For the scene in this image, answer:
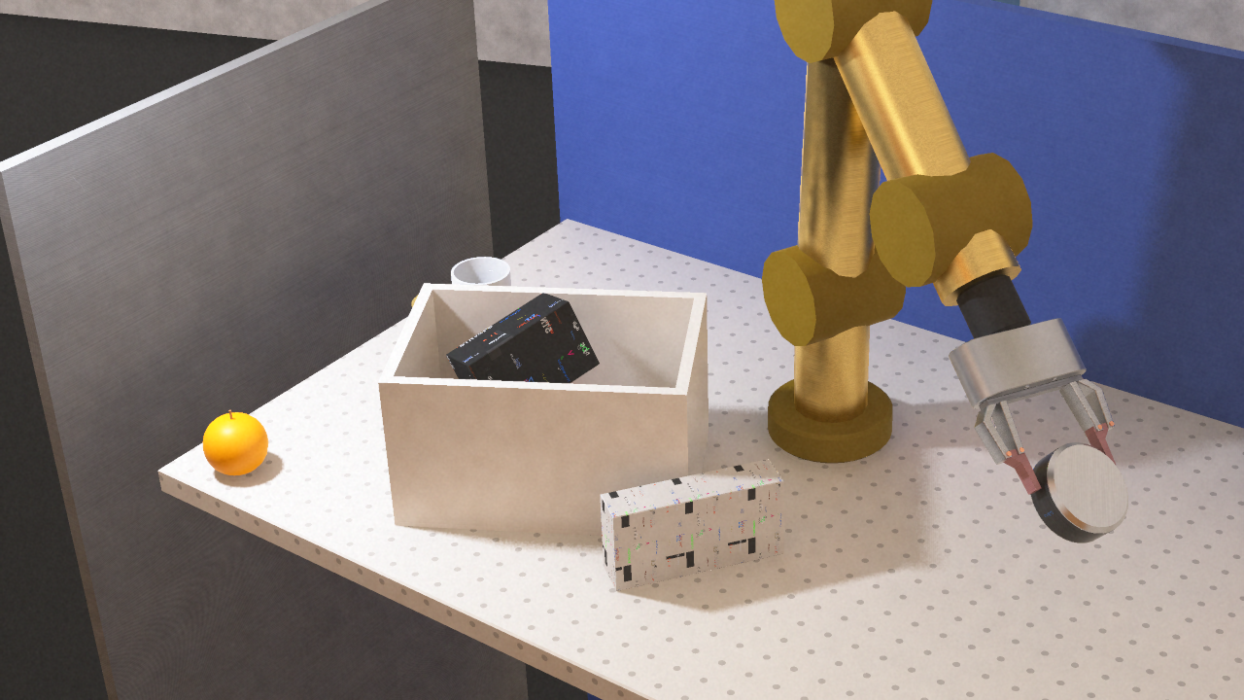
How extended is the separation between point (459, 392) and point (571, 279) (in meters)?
0.554

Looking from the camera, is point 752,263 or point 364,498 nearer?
point 364,498

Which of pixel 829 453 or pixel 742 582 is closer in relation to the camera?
pixel 742 582

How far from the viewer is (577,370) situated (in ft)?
6.333

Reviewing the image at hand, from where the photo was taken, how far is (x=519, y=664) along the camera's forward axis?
118.84 inches

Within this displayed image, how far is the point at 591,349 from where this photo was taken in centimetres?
193.3

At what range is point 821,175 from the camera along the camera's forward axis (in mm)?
1852

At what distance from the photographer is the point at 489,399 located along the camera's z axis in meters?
1.833

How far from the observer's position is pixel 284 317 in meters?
2.348

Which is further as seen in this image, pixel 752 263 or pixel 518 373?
pixel 752 263

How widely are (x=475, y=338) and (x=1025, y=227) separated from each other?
56.2cm

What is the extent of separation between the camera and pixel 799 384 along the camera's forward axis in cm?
200.1

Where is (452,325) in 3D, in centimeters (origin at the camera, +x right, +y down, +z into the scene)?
(-18.0, -2.6, 201.9)

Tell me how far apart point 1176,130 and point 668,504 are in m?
0.647

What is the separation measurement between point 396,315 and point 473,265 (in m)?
0.347

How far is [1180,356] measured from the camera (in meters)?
2.034

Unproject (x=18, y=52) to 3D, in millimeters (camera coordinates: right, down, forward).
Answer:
(-1793, -883, 5659)
